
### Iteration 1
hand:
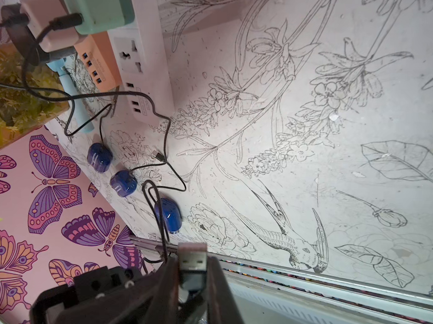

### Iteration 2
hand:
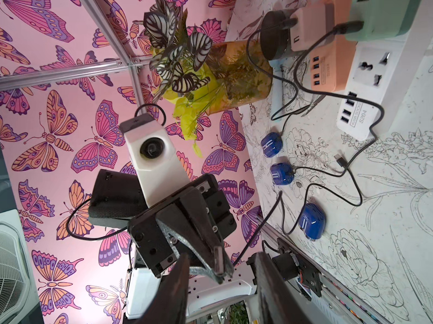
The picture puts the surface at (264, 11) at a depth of 414 millimetres.
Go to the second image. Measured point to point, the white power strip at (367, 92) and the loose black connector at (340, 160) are 127 millimetres apart.
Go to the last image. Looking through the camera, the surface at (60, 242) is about 777 millimetres away.
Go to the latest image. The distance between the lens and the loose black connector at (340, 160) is 301 millimetres.
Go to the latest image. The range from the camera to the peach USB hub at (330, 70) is 243 millimetres.
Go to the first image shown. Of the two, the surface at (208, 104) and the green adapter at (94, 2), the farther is the surface at (208, 104).
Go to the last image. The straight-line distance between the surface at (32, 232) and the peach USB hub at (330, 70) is 1097 millimetres.
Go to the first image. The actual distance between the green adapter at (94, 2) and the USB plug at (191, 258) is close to 176 millimetres.
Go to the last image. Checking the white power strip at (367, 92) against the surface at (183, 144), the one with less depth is the white power strip at (367, 92).
